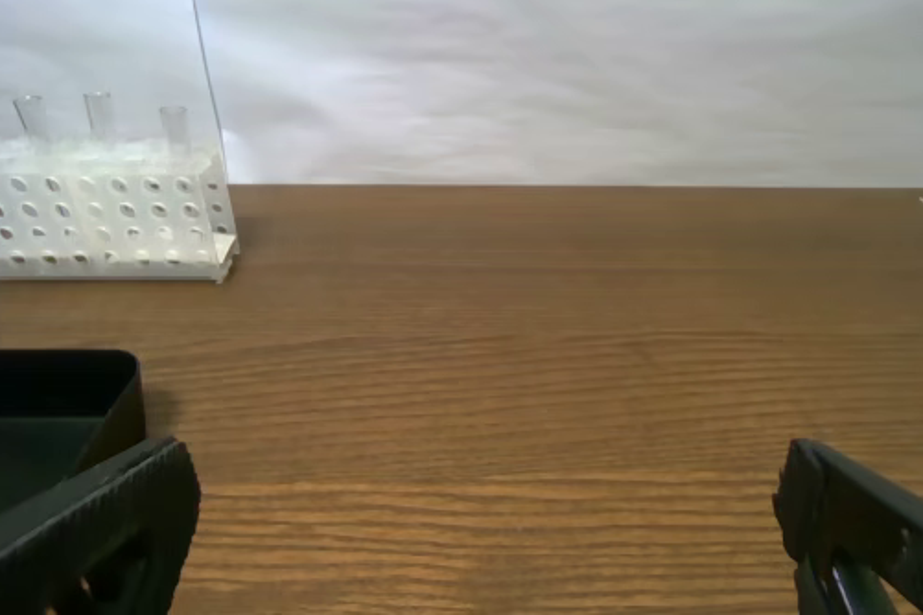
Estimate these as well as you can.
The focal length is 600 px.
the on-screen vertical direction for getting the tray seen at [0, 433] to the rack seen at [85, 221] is up
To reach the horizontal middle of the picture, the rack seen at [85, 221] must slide right.
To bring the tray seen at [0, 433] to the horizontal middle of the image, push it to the right.
